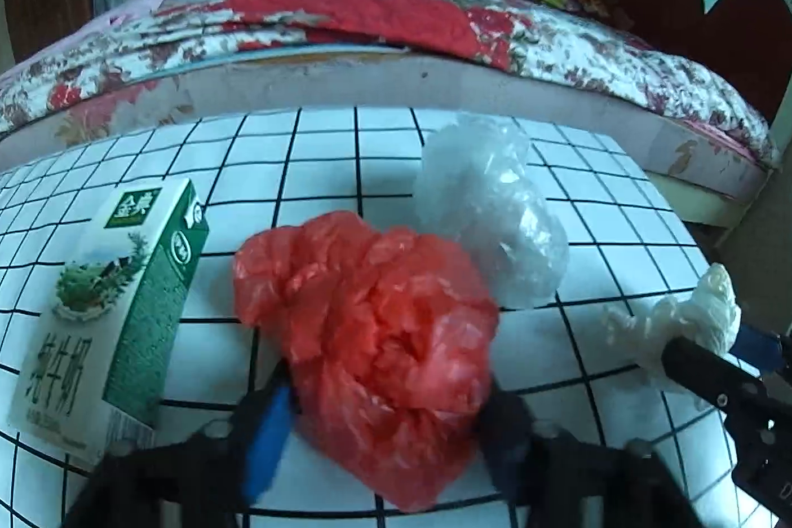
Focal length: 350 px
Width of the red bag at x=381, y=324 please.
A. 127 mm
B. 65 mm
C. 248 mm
B. 65 mm

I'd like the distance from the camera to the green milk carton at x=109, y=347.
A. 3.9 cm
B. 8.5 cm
B. 8.5 cm

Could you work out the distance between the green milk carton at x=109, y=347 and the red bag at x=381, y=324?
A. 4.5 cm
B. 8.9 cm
B. 8.9 cm

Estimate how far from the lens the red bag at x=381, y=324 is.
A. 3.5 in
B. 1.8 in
A. 3.5 in

